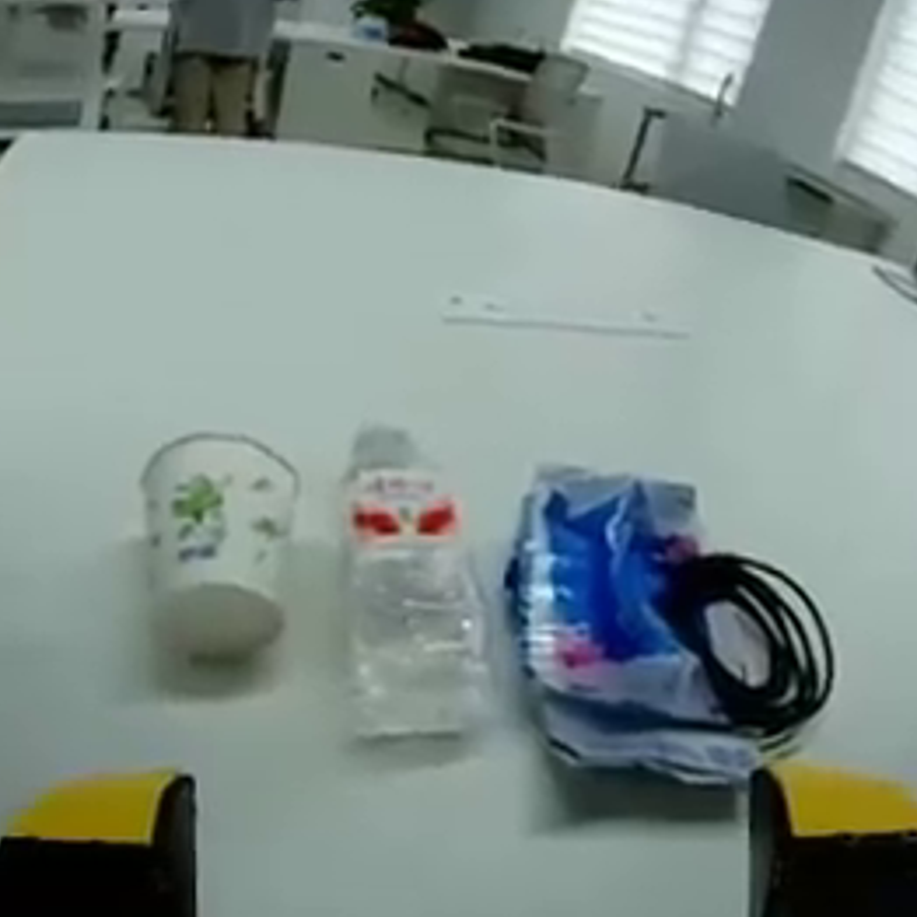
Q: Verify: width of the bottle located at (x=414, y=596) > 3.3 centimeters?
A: yes
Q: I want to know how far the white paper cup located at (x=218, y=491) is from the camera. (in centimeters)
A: Its depth is about 29.6 centimeters.
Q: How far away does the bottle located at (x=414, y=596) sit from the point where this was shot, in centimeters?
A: Maybe 30.4 centimeters.
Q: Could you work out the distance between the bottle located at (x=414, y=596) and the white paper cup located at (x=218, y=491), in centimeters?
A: Close to 9.3 centimeters.
